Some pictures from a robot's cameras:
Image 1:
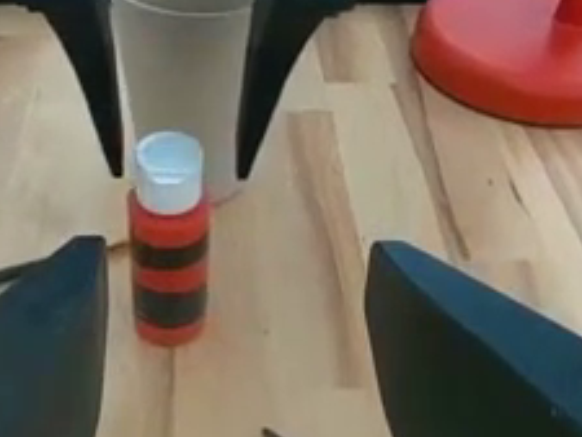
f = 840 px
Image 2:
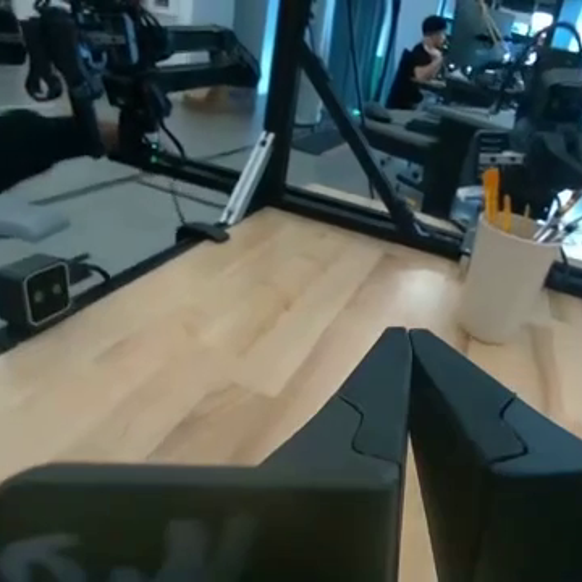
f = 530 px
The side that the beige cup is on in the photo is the right.
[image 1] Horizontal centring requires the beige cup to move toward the right.
